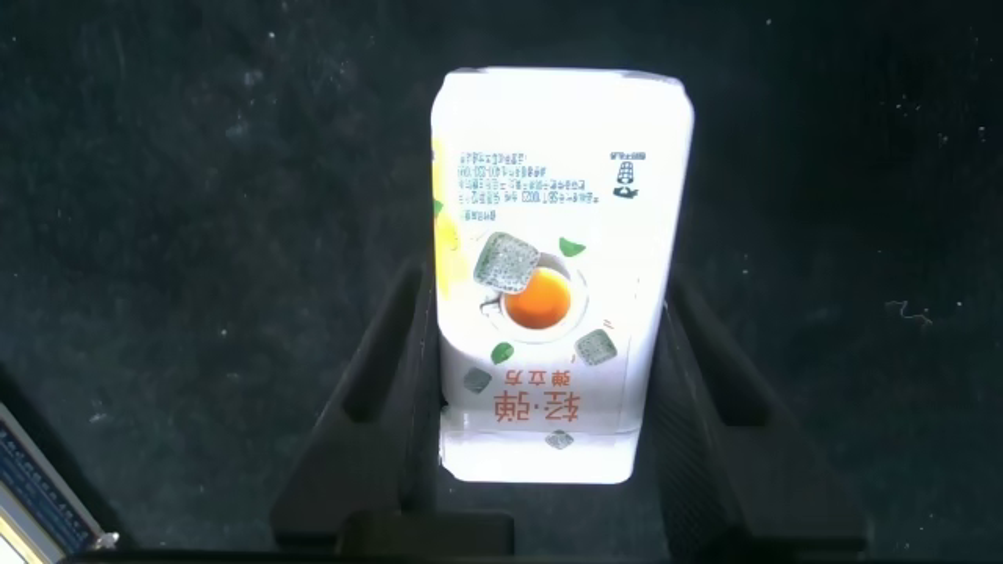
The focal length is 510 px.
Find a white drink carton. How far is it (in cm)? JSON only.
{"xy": [561, 140], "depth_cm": 8.9}
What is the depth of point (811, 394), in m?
0.134
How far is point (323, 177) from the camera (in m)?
0.112
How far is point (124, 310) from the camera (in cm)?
13.0
